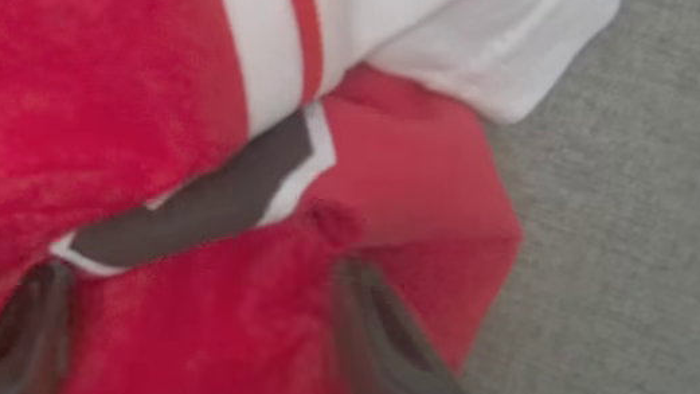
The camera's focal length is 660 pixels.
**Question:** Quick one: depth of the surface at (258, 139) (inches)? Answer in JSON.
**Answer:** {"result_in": 4.0}

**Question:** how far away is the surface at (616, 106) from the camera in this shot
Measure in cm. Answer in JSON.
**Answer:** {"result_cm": 13.5}

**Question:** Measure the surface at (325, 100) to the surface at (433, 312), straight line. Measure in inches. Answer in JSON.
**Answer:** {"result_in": 1.8}

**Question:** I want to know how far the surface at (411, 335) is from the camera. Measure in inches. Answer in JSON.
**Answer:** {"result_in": 3.5}

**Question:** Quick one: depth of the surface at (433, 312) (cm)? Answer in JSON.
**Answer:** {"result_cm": 12.6}

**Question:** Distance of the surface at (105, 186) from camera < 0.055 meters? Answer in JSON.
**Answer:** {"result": false}

